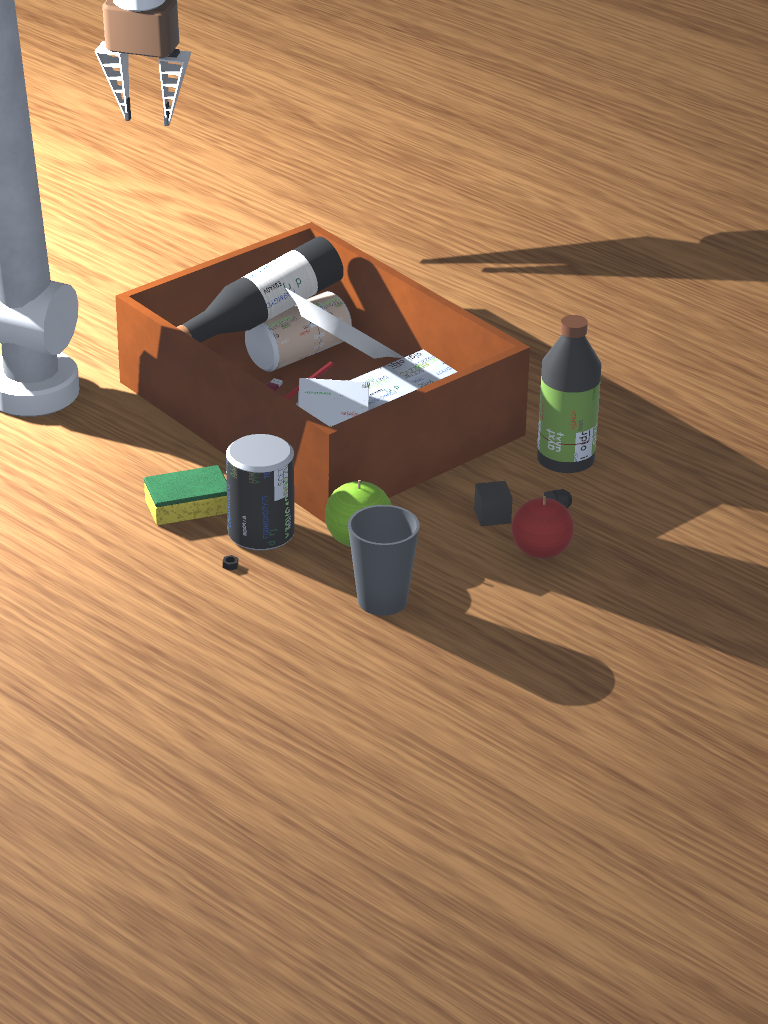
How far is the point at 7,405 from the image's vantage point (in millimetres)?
3003

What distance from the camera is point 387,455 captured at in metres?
2.842

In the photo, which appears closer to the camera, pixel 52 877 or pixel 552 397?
pixel 52 877

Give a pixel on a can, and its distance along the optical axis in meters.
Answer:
[294, 334], 3.073 meters

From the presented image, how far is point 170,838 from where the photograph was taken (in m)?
2.390

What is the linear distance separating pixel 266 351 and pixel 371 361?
13.6 cm

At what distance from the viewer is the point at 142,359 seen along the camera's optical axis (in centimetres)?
301.7

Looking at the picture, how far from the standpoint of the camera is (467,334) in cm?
299.0

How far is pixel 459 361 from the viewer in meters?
3.021

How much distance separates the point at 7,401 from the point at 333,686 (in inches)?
25.55

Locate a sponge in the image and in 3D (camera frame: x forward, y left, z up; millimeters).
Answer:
(186, 495), at (2819, 220, 18)

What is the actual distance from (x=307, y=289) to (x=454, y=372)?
22.0cm

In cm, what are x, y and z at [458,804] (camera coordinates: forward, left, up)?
(243.7, -7.2, -28.1)

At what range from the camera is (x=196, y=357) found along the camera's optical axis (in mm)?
2919

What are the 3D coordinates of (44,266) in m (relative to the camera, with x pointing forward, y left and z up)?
(2.937, 0.393, 0.284)

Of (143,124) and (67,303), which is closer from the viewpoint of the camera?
(67,303)

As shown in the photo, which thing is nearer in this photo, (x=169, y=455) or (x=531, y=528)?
(x=531, y=528)

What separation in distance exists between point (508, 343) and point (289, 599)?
1.442ft

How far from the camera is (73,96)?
12.327 feet
